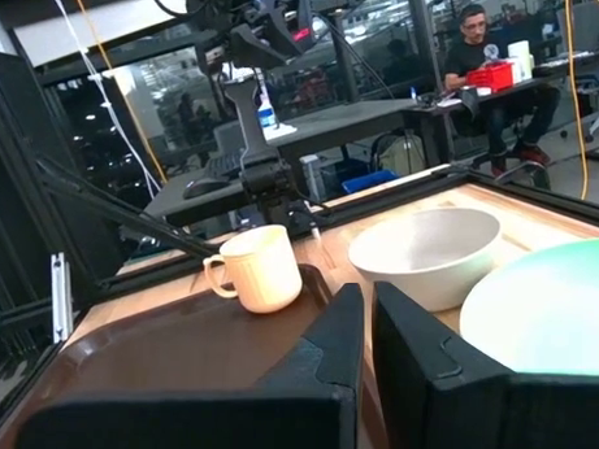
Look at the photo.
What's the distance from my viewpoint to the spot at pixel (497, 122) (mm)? 2745 mm
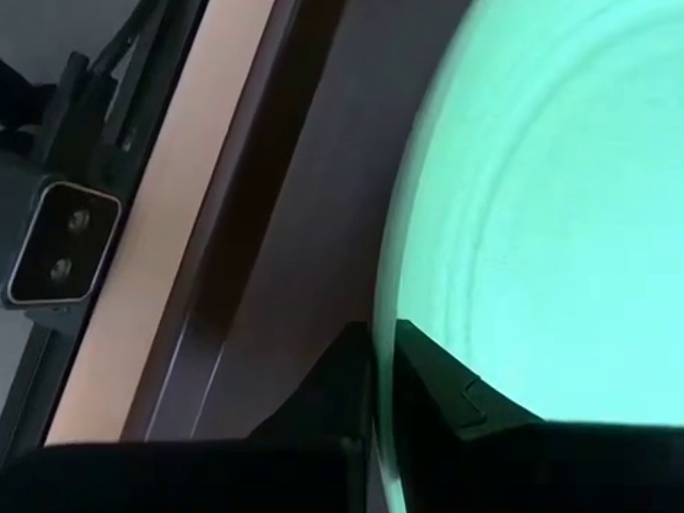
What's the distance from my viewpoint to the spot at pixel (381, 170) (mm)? 189 mm
